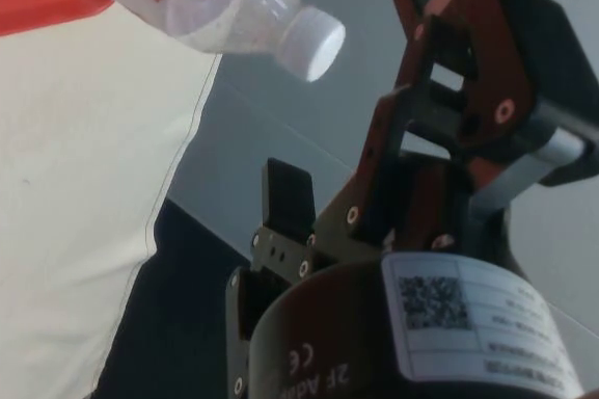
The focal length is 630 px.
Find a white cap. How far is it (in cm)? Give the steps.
Pixel: (311, 43)
Edges: (294, 74), (328, 15)
Apparent size = √((328 − 294)² + (74 − 15)²) = 68 px
Actual size ≈ 3.1 cm
Depth = focal length × actual size / apparent size = 630 × 3.1 / 68 = 28.7 cm
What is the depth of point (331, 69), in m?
1.39
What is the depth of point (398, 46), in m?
1.30
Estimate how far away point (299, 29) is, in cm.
28.8
